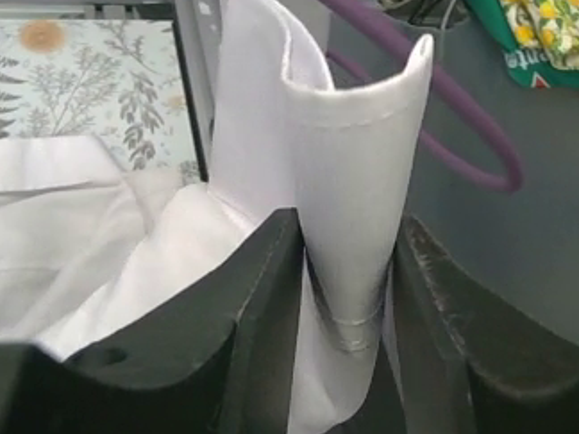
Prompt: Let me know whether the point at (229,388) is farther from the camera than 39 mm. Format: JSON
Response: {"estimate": true}

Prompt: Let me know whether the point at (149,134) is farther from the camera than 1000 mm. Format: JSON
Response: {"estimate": false}

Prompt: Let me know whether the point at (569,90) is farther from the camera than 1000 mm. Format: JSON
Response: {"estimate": false}

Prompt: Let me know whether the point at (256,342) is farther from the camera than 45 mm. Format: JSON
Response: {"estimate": true}

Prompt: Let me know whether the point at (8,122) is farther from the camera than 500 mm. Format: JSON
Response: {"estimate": true}

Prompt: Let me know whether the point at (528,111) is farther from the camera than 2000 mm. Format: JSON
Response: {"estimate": false}

